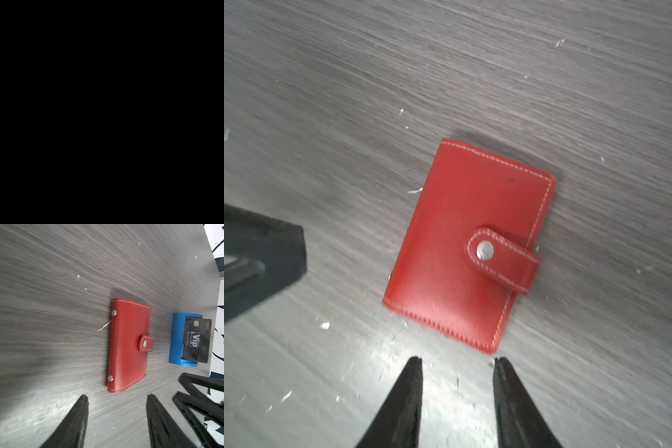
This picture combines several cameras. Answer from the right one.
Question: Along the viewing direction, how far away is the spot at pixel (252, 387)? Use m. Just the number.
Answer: 0.196

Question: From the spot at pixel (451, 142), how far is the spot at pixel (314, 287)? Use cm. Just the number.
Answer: 13.8

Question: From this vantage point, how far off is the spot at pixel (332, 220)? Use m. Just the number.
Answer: 0.189

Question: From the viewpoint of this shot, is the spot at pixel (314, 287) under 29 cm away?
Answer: Yes

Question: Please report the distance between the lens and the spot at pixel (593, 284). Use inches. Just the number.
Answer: 5.5

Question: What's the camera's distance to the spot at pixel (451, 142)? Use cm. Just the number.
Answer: 15.1

